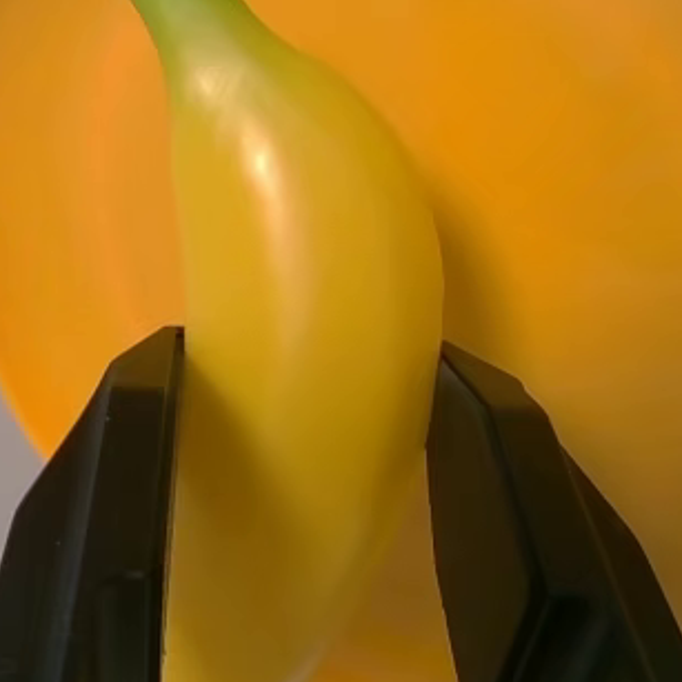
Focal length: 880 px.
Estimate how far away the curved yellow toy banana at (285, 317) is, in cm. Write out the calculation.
Physical size ≈ 3.2 cm
Edge pixels: (185, 323), (440, 308)
Size in pixels = √((440 − 185)² + (323 − 308)²) = 255 px
Distance = focal length × physical size ÷ size in pixels = 880 × 3.2 ÷ 255 = 11.0 cm
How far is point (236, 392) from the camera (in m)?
0.110
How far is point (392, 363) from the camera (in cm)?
10.6
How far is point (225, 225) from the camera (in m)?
0.107
